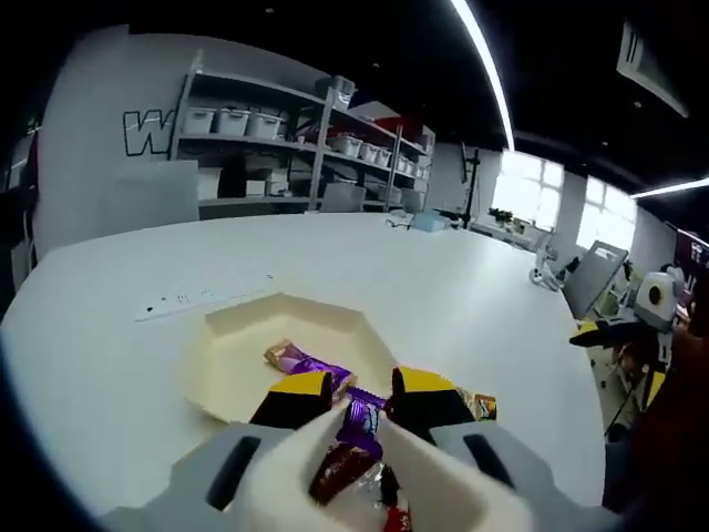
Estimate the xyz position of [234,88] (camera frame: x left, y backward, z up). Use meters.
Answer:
(1.115, -1.400, 1.594)

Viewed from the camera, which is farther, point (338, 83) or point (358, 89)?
point (358, 89)

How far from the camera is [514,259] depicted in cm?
93.4

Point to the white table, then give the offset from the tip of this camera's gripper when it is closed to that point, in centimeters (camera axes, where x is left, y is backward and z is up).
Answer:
(465, 288), offset (-24.8, -37.5, 0.1)

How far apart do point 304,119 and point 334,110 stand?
1.757 ft

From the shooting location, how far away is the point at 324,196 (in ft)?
7.889

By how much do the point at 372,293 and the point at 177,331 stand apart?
317 mm

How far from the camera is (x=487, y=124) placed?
11.206 ft

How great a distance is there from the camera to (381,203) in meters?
3.492

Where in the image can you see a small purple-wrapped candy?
[358,418]

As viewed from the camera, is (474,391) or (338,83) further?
(338,83)

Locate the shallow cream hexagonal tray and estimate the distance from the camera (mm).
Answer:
(238, 360), 200 mm

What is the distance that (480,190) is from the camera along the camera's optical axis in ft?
15.191

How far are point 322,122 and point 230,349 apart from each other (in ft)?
7.978

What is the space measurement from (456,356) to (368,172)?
3658 millimetres

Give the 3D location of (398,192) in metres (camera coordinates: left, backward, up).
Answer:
(-0.595, -3.425, 1.142)

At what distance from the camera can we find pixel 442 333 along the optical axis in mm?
319

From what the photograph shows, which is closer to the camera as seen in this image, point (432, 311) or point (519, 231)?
point (432, 311)

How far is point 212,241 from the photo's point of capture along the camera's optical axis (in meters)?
0.541

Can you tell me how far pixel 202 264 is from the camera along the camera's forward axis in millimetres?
401
